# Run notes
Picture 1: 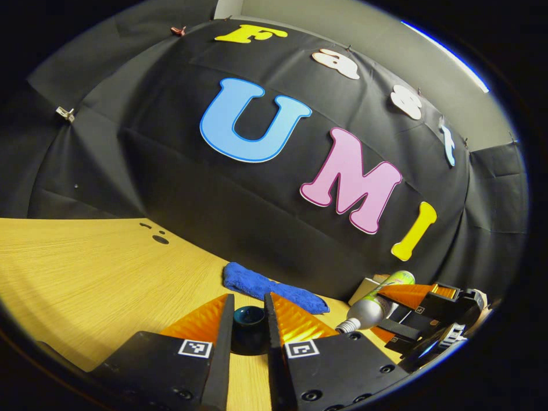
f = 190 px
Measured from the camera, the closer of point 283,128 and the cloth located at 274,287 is the cloth located at 274,287.
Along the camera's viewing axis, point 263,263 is 26.2 inches out.
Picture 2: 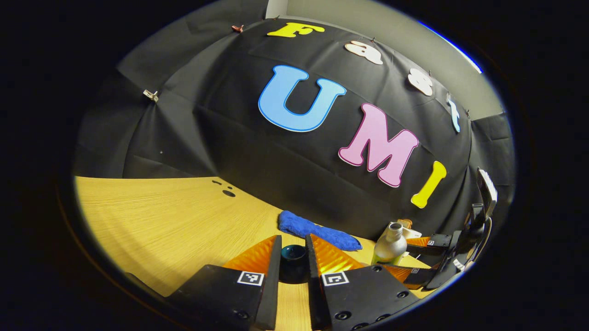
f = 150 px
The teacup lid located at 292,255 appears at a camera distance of 4.5 inches.
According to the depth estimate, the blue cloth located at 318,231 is 19.7 inches from the camera.
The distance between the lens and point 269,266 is 3.1 inches.
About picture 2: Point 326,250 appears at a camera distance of 4.2 inches.
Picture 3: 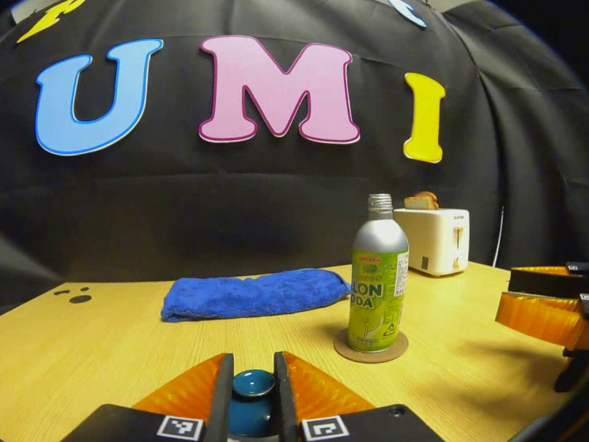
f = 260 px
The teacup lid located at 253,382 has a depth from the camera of 4.2 inches.
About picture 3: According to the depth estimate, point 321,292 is 17.0 inches from the camera.
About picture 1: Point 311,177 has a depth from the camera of 25.6 inches.
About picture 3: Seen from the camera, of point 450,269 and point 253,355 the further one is point 450,269.
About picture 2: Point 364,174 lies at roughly 24.9 inches from the camera.
